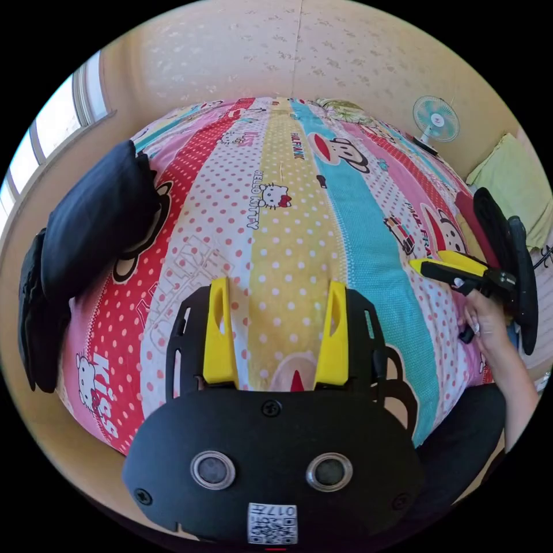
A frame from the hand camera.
the point at (x=280, y=189) or the point at (x=397, y=166) nearer to camera

Should be the point at (x=280, y=189).

Let me know the depth of the point at (x=345, y=174).

Around 32.1 centimetres.

Depth estimate for the point at (x=256, y=290), please.

I'd estimate 18.4 centimetres.

